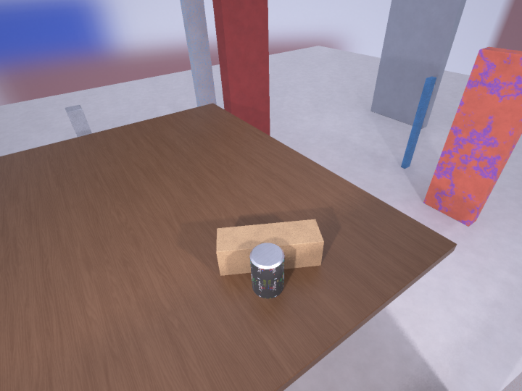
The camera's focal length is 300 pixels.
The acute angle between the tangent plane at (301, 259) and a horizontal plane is 90 degrees.
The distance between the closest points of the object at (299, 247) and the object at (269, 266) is 7 millimeters.
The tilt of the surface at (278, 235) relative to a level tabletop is 0 degrees.
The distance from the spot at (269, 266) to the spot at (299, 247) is 118 millimeters.
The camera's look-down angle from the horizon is 36 degrees.
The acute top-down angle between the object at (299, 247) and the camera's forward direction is 86 degrees.
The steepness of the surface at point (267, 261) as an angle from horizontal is 0 degrees.
